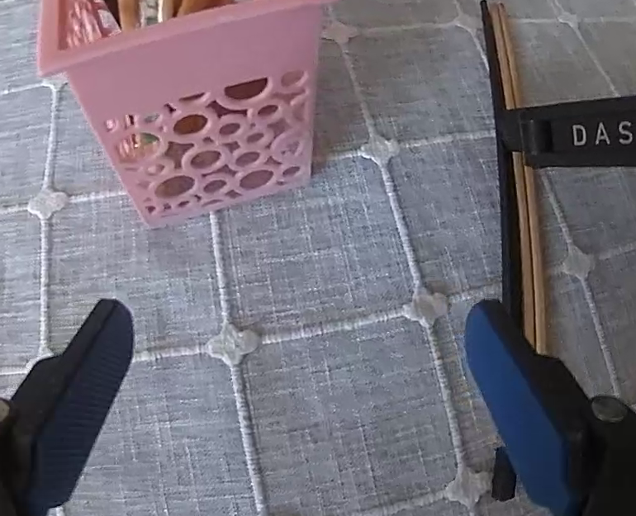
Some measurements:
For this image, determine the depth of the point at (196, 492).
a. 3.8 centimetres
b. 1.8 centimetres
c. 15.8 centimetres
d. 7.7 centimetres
c
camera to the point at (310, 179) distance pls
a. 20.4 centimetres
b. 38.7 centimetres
a
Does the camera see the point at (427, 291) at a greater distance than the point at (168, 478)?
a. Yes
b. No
a
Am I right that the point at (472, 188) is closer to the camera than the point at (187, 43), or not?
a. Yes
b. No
b
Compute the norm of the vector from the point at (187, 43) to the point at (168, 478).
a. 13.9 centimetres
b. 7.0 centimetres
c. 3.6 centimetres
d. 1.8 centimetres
a
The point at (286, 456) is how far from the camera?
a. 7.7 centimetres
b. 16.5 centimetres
b
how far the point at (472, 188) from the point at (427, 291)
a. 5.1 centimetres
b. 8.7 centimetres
a
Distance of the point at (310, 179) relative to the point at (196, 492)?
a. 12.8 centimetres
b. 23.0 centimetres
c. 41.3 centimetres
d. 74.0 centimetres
a
